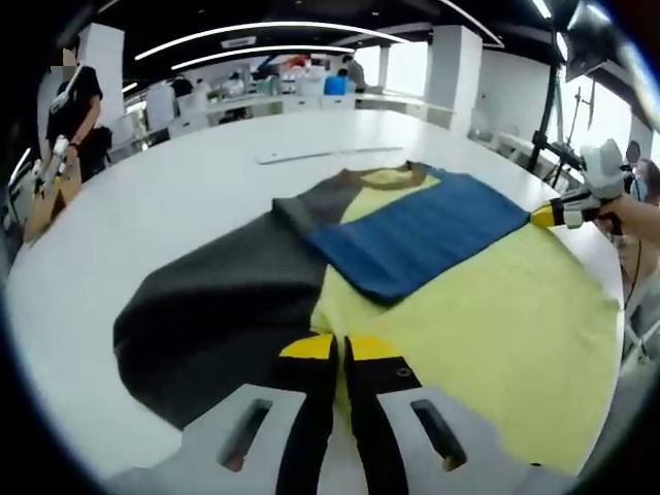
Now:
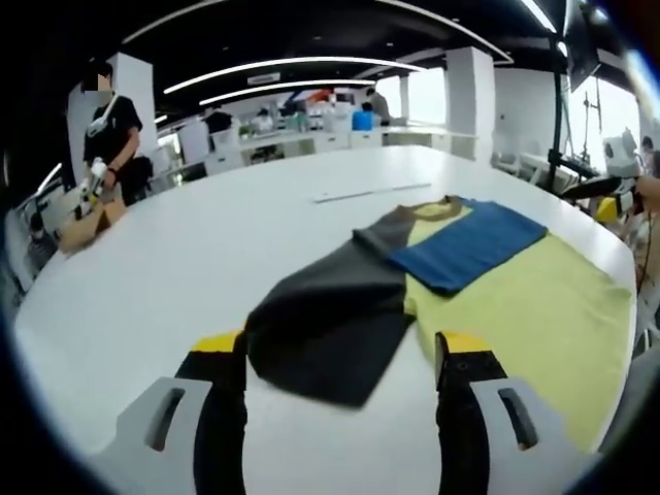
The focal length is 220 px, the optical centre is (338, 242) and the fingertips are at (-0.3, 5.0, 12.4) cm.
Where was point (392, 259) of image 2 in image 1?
[313, 243]
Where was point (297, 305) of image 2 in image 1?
[168, 309]
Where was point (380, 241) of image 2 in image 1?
[305, 216]
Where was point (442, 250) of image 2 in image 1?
[391, 231]
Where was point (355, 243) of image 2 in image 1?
[271, 218]
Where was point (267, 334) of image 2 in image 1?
[134, 345]
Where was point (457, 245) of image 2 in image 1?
[414, 226]
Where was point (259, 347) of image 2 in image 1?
[128, 360]
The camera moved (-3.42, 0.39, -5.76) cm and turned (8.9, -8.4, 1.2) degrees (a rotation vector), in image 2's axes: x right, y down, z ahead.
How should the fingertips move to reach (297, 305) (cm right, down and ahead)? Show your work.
Same point in image 1: (168, 309)
Lens distortion: too large to triangulate
Estimated depth ≈ 16.4 cm
Right of the camera ≈ -3.2 cm
Down from the camera ≈ 4.9 cm
From the fingertips = (right, down, depth) - fingertips = (-3.2, 4.9, 16.4) - (-0.3, 5.0, 12.4) = (-2.9, -0.1, 4.0) cm
If I closed now, would that point be between the fingertips? no
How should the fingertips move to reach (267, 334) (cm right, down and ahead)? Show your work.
Same point in image 1: (134, 345)
Lens distortion: too large to triangulate
Estimated depth ≈ 14.8 cm
Right of the camera ≈ -5.3 cm
Down from the camera ≈ 6.9 cm
From the fingertips = (right, down, depth) - fingertips = (-5.3, 6.9, 14.8) - (-0.3, 5.0, 12.4) = (-5.0, 1.9, 2.4) cm
If I closed now, would that point be between the fingertips? no
